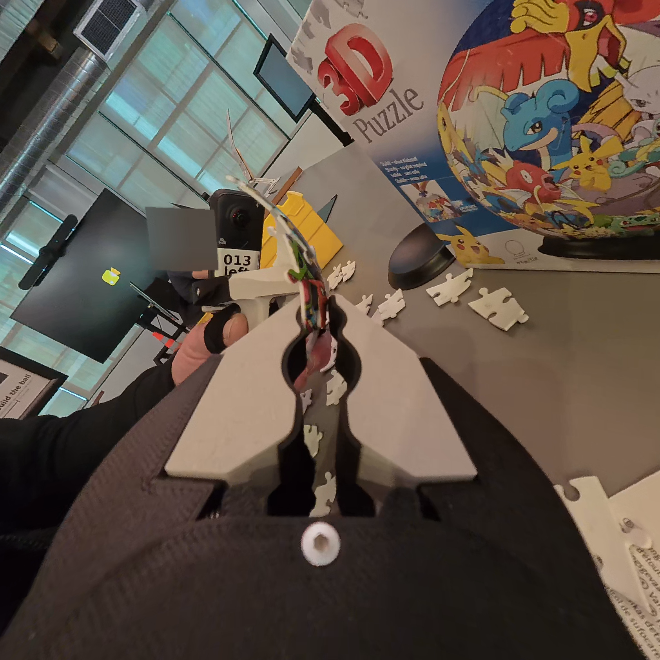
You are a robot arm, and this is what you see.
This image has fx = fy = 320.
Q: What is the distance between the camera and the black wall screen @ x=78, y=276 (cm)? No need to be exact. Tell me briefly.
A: The depth of the black wall screen @ x=78, y=276 is 312 centimetres.
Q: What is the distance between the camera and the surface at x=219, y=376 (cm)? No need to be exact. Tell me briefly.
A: The depth of the surface at x=219, y=376 is 9 centimetres.
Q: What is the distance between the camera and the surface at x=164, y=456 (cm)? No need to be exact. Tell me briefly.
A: The depth of the surface at x=164, y=456 is 7 centimetres.
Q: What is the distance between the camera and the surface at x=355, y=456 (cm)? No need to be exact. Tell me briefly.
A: The depth of the surface at x=355, y=456 is 7 centimetres.
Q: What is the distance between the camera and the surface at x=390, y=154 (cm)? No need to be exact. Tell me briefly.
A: The depth of the surface at x=390, y=154 is 19 centimetres.
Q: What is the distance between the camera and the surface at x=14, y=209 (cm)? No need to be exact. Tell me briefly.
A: The depth of the surface at x=14, y=209 is 364 centimetres.
